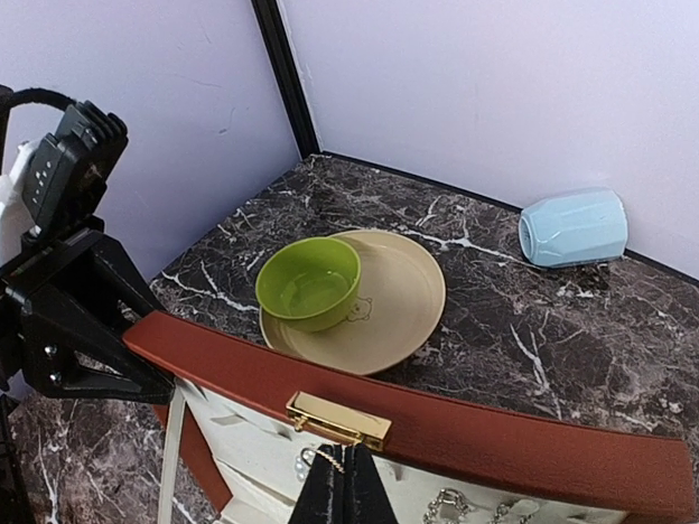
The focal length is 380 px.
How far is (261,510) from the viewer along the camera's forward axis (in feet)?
0.722

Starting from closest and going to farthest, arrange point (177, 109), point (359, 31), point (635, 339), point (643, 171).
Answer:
point (635, 339), point (643, 171), point (359, 31), point (177, 109)

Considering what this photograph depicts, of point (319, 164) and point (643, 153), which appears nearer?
point (643, 153)

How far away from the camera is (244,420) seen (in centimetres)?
16.7

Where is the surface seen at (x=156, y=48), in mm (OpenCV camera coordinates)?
(-281, -314, 454)

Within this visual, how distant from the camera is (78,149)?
112 mm

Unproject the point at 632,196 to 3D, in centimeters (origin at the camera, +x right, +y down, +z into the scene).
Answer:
(33.4, -7.8, 36.5)

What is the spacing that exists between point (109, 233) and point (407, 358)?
46.5cm

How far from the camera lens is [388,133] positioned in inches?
23.17

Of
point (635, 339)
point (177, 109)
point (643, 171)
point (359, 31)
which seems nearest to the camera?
point (635, 339)

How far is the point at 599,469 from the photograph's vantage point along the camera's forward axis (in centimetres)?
8.3

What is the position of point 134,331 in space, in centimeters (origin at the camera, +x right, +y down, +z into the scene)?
(-9.9, 3.2, 15.7)

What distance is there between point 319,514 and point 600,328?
37.9cm

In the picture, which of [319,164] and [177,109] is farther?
[319,164]

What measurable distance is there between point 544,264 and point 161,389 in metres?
0.376

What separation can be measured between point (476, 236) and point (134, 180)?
493mm

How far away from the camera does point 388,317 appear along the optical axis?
15.65 inches

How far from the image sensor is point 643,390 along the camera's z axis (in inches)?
10.84

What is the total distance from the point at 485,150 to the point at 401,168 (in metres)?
0.171

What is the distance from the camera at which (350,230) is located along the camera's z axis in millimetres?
517

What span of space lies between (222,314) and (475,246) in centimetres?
32.1

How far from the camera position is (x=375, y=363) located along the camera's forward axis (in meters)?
0.348

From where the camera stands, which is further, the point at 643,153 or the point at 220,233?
the point at 220,233
